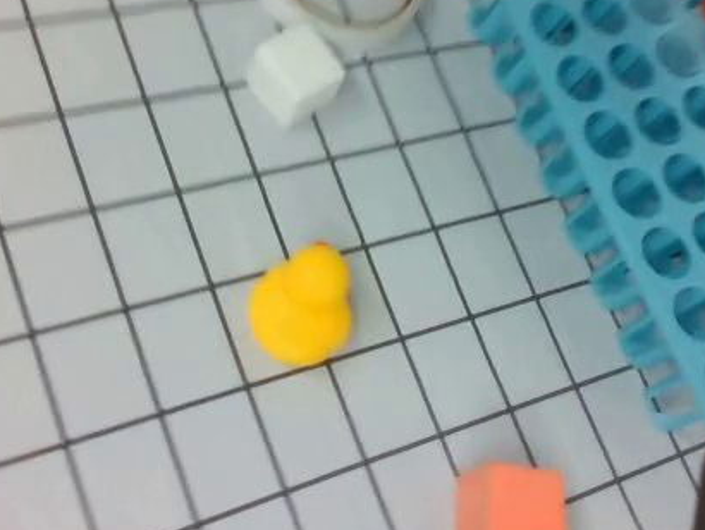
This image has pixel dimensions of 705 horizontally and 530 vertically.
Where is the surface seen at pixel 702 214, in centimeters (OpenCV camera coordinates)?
(17.2, -2.5, 51.4)

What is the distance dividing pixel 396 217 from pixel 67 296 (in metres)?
0.163

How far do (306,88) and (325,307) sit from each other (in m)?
0.110

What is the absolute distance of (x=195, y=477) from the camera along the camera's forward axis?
0.436 meters

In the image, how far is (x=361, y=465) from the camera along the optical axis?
463 millimetres

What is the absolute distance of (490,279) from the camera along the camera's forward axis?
0.518 metres

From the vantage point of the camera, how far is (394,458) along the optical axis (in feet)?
1.538

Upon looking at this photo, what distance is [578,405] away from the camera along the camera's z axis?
51.1cm

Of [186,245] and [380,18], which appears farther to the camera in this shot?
[380,18]

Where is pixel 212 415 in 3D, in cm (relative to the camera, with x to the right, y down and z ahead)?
(-6.0, 6.4, 44.7)

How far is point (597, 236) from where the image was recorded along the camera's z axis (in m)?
0.523

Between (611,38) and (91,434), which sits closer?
(91,434)

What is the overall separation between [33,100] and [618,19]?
0.298 metres

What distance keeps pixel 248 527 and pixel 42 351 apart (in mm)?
112

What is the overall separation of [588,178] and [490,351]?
96 millimetres

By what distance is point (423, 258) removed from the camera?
509 millimetres

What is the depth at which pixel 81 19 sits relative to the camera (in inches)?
19.27

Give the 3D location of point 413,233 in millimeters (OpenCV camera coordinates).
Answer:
(30, -16, 513)

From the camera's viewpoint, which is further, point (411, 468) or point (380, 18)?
point (380, 18)

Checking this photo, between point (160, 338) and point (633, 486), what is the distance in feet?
0.779

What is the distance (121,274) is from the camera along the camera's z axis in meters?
0.454
